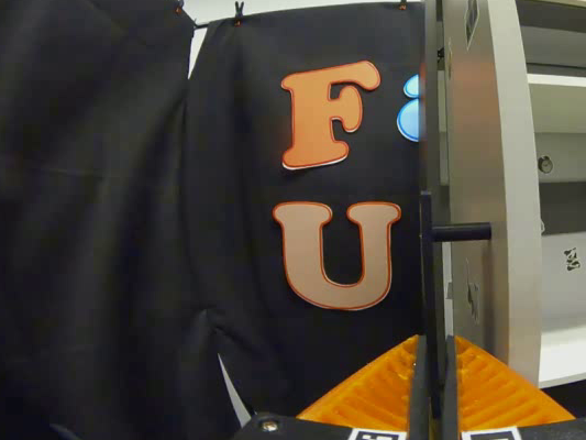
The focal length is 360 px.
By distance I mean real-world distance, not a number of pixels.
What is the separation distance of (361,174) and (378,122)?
107 mm

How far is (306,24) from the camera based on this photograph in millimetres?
592

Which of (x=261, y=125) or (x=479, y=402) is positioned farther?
(x=261, y=125)

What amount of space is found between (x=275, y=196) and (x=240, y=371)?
0.466 m

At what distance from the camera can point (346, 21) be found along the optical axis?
562 millimetres

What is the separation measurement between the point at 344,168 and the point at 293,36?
1.024ft

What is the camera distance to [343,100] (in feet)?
1.930

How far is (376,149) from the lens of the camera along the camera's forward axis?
582 millimetres

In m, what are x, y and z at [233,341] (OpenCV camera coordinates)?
(-0.155, 0.300, 0.742)

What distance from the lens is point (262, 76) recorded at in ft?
2.081

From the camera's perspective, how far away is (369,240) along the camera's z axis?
0.606m

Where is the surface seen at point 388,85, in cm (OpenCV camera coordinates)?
(15.5, -26.6, 55.4)

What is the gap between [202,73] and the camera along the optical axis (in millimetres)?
687

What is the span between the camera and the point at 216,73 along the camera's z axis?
676 millimetres

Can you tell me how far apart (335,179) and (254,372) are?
525mm

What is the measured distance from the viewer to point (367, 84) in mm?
567

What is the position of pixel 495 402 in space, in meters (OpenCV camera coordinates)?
(0.044, 0.057, 0.070)

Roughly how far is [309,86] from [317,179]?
194 millimetres

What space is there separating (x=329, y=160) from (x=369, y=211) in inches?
4.98
